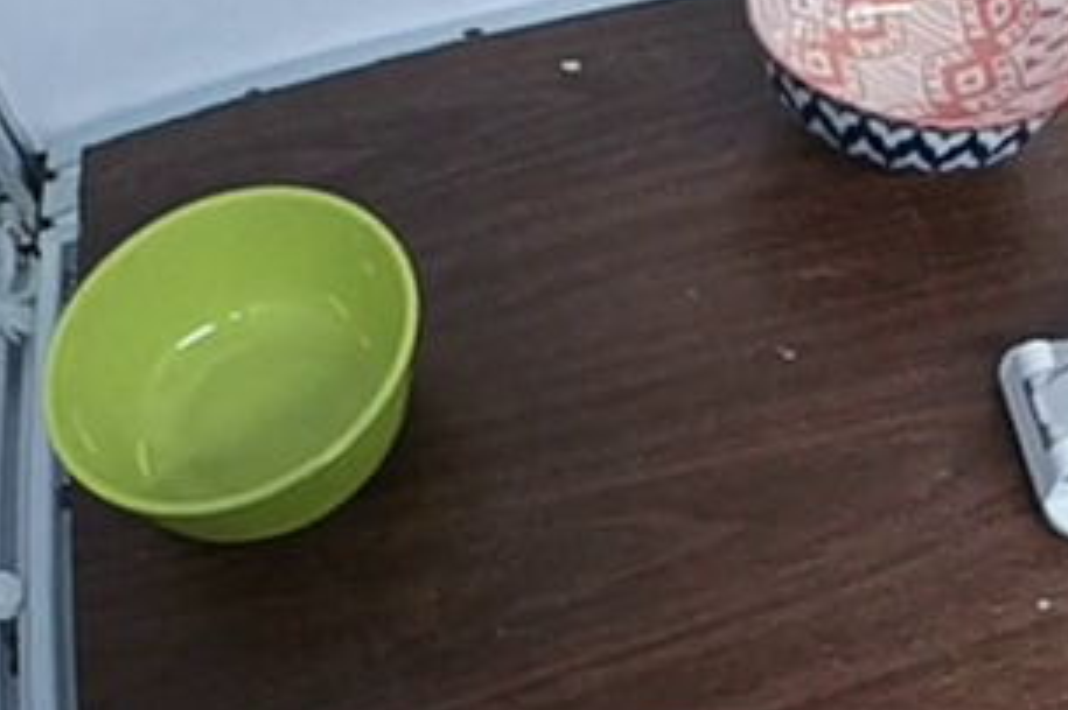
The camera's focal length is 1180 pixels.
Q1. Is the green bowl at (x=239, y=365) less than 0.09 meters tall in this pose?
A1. Yes.

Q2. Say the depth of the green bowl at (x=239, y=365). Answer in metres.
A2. 0.359

